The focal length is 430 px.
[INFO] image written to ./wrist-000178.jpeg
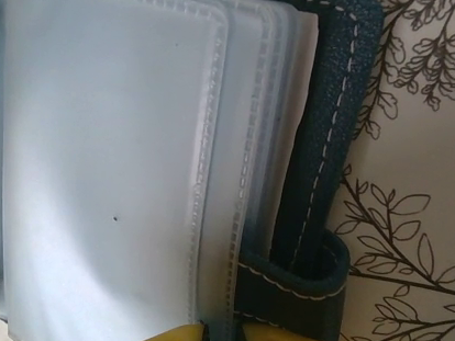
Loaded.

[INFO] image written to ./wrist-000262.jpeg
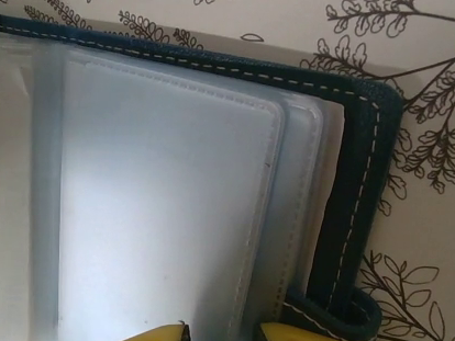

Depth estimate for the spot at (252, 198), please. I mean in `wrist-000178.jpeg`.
The spot at (252, 198) is at a depth of 7.7 cm.
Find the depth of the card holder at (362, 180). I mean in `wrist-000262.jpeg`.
By my estimate, the card holder at (362, 180) is 7.7 cm from the camera.
